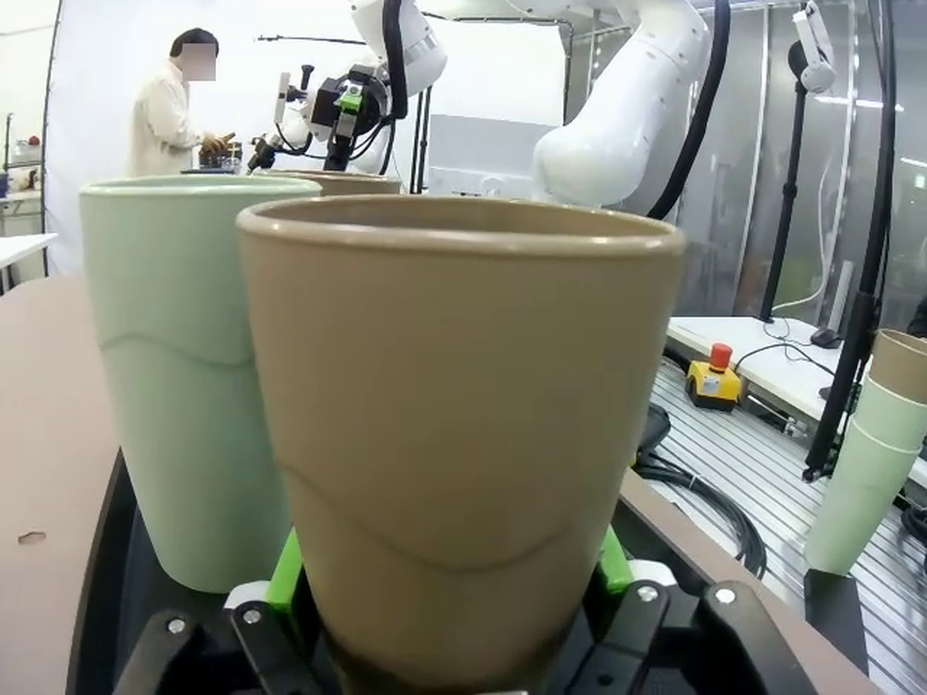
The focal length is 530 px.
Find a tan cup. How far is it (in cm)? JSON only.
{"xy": [458, 351], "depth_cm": 6.0}
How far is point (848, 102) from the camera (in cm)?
185.0
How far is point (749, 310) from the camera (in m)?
2.613
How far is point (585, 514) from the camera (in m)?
0.080
